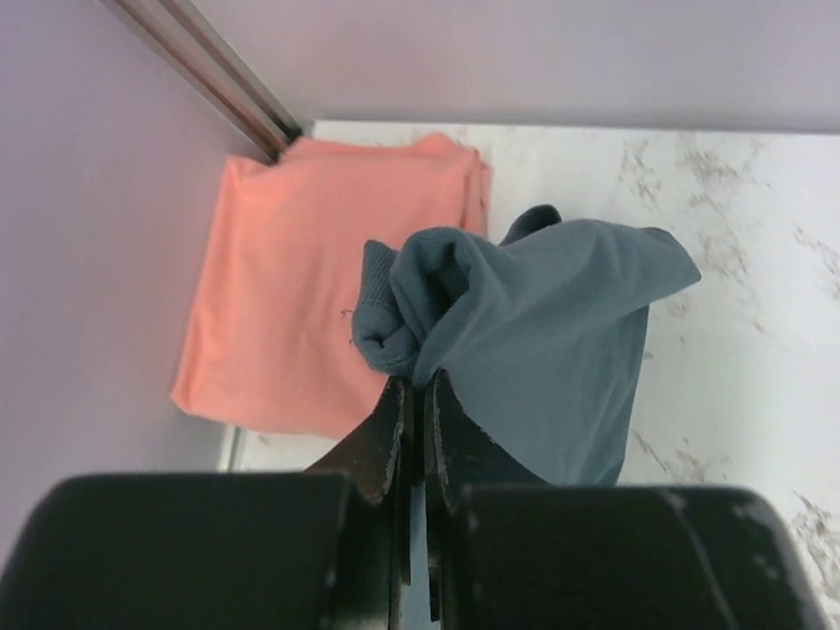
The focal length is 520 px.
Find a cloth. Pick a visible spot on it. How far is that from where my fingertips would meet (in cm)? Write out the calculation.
Where the fingertips would meet: at (421, 381), depth ≈ 14.9 cm
Cloth: at (269, 360), depth ≈ 39.4 cm
Ahead = object depth − fingertip depth = 39.4 − 14.9 = 24.5 cm
Right of the fingertips ≈ -11.9 cm
Down from the fingertips ≈ 1.4 cm
Straight-line distance = √(ahead² + right² + down²) = √(24.5² + (-11.9)² + 1.4²) = 27.3 cm
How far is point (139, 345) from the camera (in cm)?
37.0
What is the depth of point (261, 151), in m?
0.469
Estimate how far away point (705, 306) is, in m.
0.354
